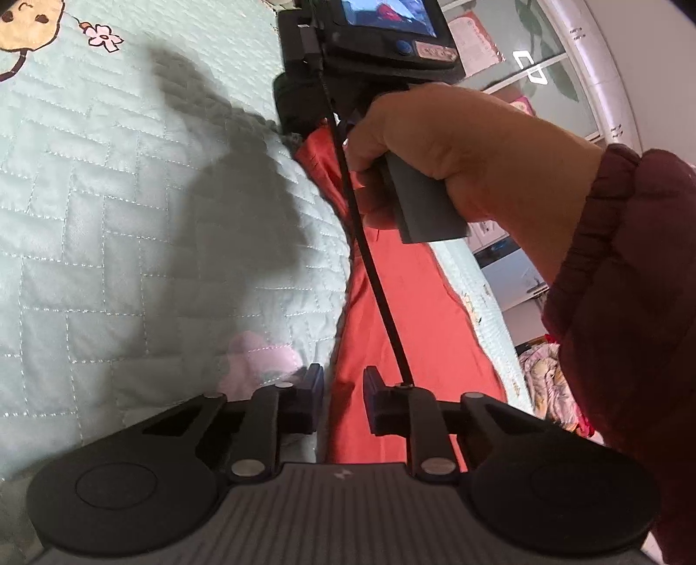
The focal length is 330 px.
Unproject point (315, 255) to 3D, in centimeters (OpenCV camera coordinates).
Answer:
(-1.7, -2.6, 20.6)

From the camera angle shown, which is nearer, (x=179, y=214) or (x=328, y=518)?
(x=328, y=518)

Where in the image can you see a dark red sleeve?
(609, 270)

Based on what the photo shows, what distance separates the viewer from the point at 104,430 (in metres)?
0.06

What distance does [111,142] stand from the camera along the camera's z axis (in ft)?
0.32

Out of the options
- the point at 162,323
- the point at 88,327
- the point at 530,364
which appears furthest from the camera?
the point at 530,364

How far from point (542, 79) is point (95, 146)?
263.8cm

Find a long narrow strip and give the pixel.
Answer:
[386, 312]

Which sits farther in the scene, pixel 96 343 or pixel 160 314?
pixel 160 314

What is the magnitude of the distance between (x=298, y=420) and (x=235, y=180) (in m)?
0.13

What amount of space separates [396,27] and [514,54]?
2411 mm

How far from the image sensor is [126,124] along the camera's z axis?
106mm

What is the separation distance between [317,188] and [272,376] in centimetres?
18.3

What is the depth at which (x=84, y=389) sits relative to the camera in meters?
0.06

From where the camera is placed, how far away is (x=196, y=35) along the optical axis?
0.636 feet

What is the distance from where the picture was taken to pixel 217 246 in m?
0.13

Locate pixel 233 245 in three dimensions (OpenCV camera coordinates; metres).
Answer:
(-0.050, -0.023, 0.142)

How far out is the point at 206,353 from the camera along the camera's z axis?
0.343 ft

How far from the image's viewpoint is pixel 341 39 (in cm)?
12.8
